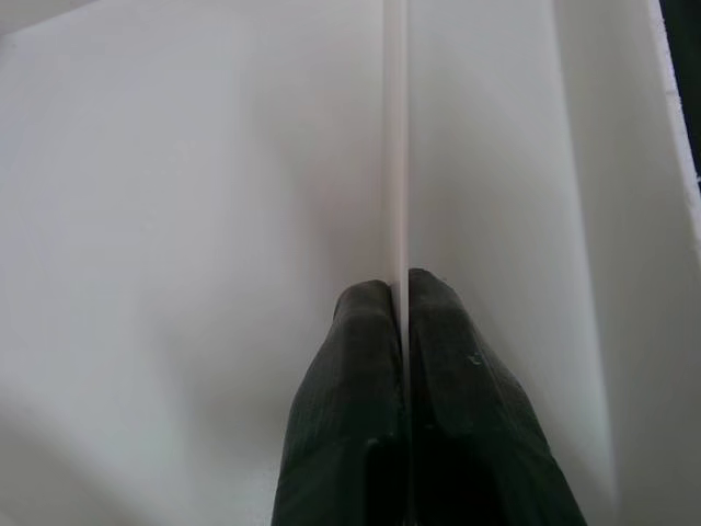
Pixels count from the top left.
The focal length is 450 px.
The z-distance from the camera to the spot at pixel (516, 110) is 0.120 m.
The spot at pixel (567, 373) sits 0.096 m from the camera.
Of the spot at pixel (290, 184) and the spot at pixel (578, 282), nearest the camera position is the spot at pixel (578, 282).
Measured from the camera, the spot at pixel (411, 339) is 0.072 m away.
In terms of distance to the camera, between the spot at pixel (463, 354) and the spot at pixel (564, 256) the larger belongs to the spot at pixel (564, 256).
From the spot at pixel (578, 282) to the spot at pixel (463, 354) it is 0.054 m.
